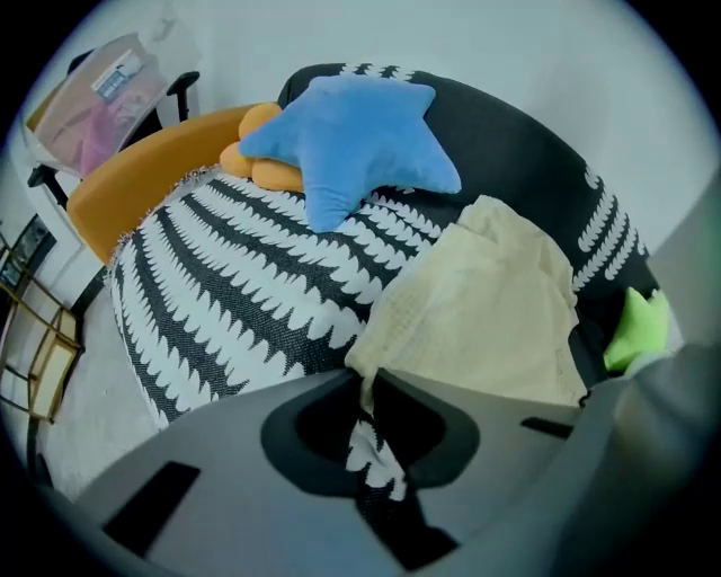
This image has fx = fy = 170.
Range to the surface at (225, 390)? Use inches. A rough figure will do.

4 inches

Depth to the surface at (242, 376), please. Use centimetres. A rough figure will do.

10 centimetres

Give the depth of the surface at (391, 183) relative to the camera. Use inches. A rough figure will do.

9 inches

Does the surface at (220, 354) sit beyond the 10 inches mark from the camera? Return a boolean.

false

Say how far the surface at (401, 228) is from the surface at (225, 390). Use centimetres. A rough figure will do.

29 centimetres

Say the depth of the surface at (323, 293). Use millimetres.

155 millimetres

